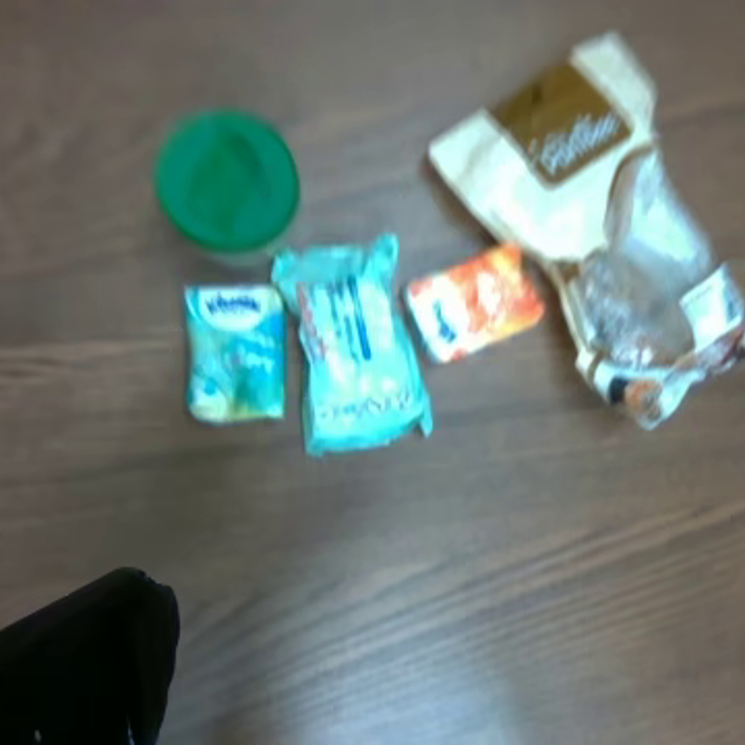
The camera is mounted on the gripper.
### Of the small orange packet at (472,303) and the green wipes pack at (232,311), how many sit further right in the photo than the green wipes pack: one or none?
one

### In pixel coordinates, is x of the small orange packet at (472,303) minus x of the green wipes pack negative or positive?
positive

